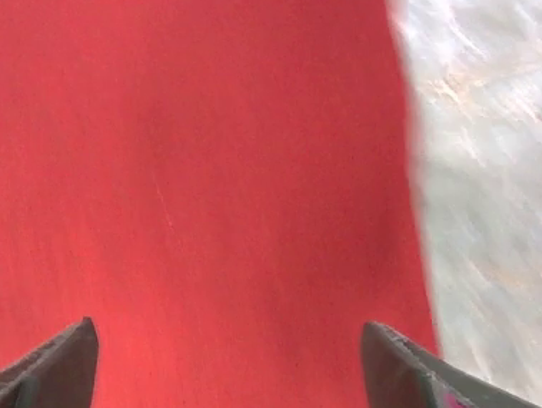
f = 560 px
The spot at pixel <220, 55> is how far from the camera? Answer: Roughly 29.1 centimeters.
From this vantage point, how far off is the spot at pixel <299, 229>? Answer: 28.0 centimeters, roughly.
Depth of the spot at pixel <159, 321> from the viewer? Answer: I'd estimate 27.4 centimeters.
